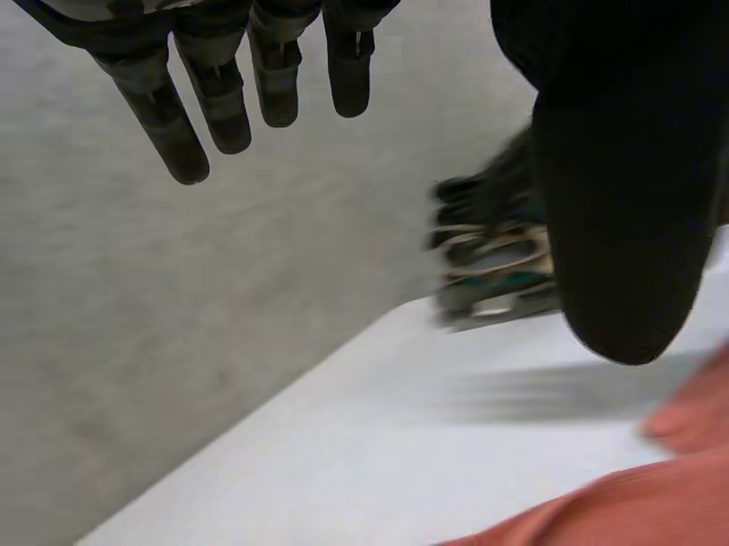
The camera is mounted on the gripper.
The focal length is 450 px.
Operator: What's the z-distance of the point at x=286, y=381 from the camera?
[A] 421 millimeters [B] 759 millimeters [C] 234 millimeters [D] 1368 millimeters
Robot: B
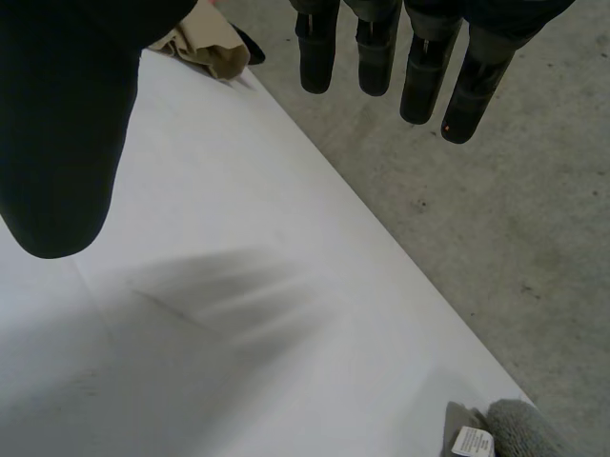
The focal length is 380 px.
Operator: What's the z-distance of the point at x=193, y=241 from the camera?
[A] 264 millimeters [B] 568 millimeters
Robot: A
